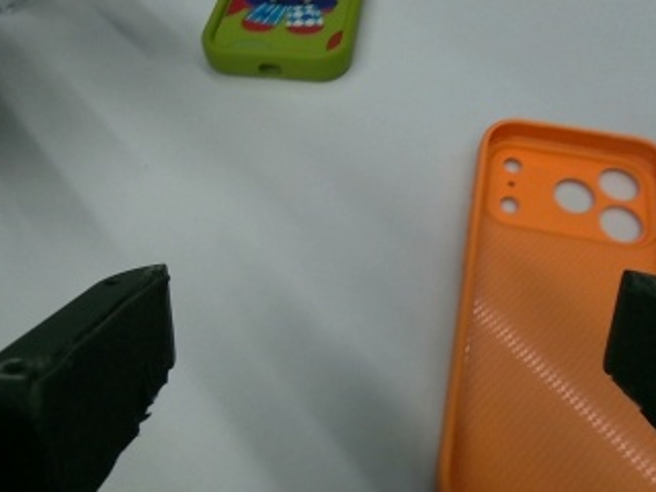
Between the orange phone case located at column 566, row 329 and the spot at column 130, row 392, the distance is 14.0 centimetres.
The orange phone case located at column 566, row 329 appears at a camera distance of 15.2 centimetres.
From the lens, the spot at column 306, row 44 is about 21.6 centimetres away.
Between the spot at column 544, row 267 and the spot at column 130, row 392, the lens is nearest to the spot at column 130, row 392.
